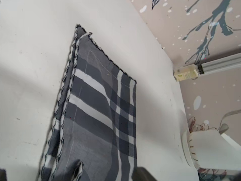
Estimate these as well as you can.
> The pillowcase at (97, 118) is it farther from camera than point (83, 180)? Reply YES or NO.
YES.
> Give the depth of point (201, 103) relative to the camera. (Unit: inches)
Roughly 36.3 in.
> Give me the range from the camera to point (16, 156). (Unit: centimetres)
Roughly 14.6 cm.
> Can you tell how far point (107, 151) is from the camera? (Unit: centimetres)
Roughly 27.1 cm.
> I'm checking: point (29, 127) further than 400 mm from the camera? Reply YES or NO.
NO.
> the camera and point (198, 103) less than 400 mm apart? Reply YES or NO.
NO.
